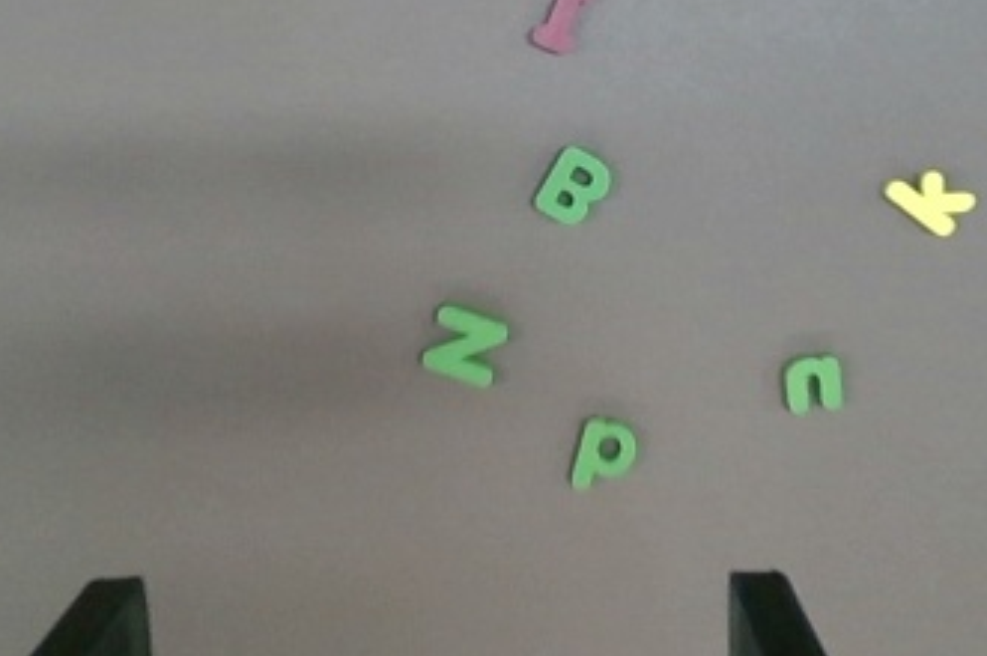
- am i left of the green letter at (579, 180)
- Yes
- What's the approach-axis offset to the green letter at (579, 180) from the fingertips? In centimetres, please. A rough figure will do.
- Approx. 34cm
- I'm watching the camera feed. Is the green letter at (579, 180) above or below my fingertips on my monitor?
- Above
